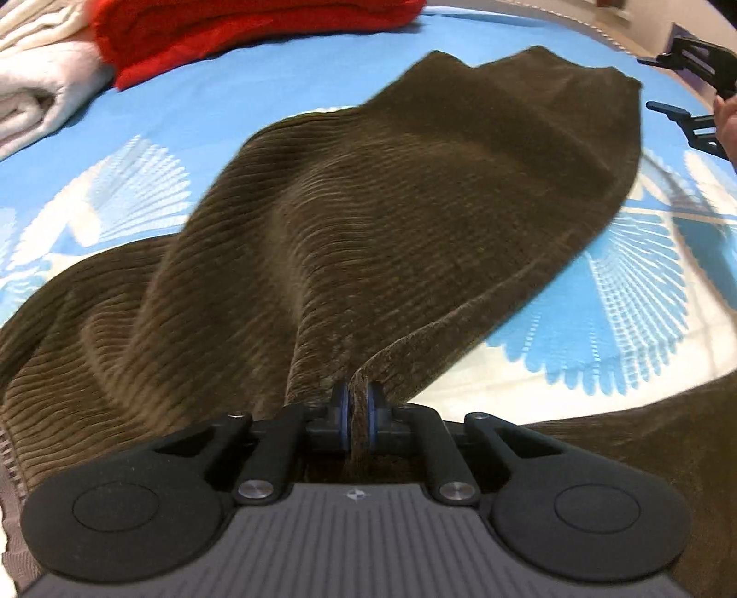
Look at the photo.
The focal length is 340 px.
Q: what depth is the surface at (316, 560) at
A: It's roughly 4.3 cm from the lens.
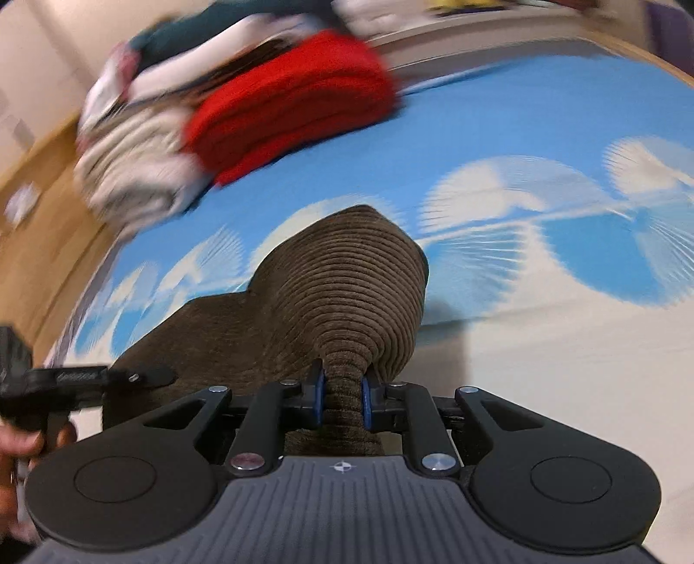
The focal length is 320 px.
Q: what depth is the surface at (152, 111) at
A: It's roughly 81.2 cm from the lens.
